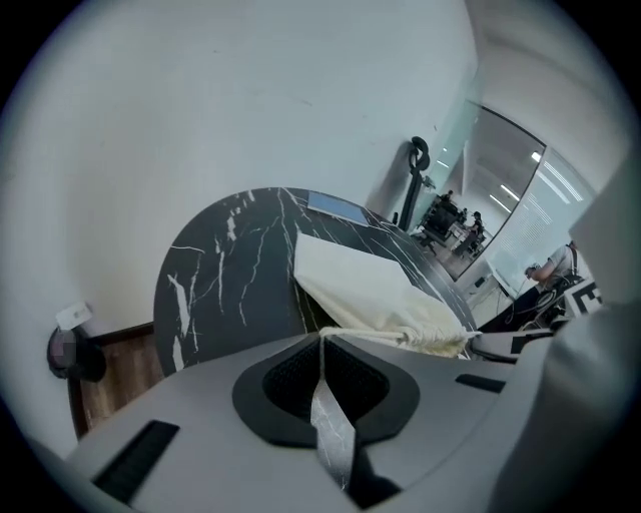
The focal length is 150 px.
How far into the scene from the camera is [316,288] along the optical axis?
0.23 metres

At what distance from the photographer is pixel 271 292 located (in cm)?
20.3

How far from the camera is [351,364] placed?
2.95 inches

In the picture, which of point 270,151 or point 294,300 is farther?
point 270,151

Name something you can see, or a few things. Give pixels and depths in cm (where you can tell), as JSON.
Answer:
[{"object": "cream drawstring", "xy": [377, 336]}, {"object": "bag", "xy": [366, 281], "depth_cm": 26.8}]

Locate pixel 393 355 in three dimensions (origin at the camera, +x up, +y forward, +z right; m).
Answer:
(-0.052, 0.067, 0.040)

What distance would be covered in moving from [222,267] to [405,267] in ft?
1.40

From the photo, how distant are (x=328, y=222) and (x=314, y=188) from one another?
28.3 centimetres

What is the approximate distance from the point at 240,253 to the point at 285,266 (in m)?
0.08

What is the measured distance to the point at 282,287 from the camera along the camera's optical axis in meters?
0.22

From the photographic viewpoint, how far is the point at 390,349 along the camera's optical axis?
0.07 m

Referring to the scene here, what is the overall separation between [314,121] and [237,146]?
10.47 inches

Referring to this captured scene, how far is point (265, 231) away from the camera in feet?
0.97

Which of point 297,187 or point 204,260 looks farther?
point 297,187

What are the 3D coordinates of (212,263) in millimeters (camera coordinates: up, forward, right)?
(-8, 200, -160)

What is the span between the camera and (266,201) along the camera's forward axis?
1.296 ft

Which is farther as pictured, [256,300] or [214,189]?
[214,189]

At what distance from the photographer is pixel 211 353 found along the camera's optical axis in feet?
0.40
